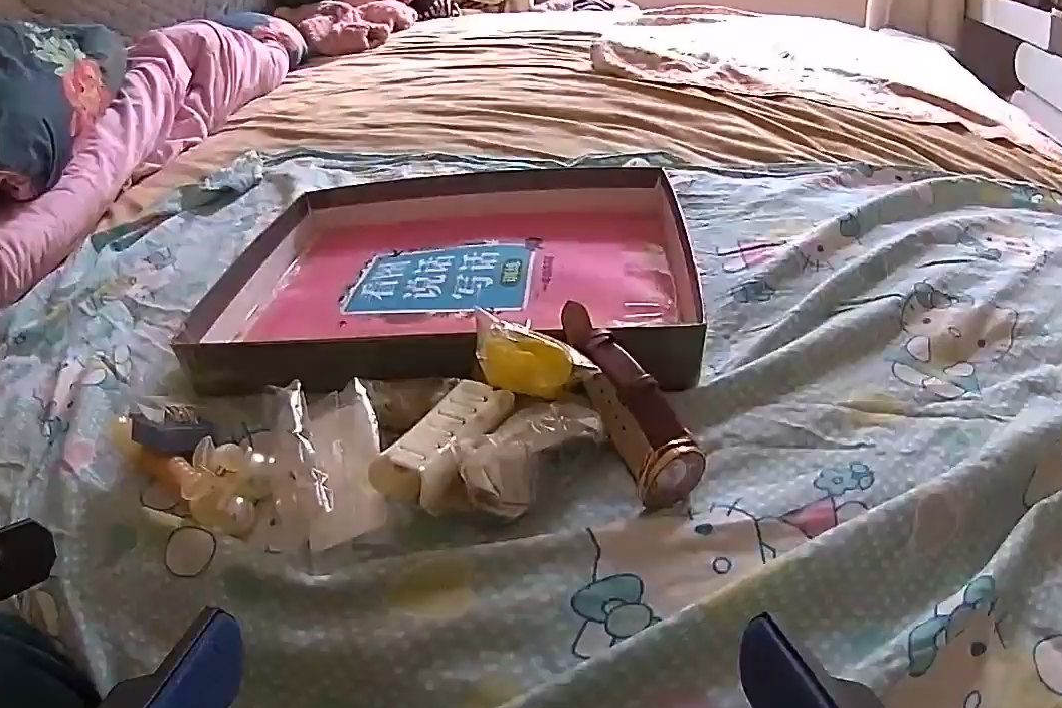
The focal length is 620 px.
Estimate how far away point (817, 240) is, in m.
0.371
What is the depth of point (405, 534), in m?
0.251
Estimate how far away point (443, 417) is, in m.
0.265
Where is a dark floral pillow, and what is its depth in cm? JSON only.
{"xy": [52, 91], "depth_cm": 50.6}
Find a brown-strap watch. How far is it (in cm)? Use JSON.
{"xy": [650, 435], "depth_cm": 24.0}
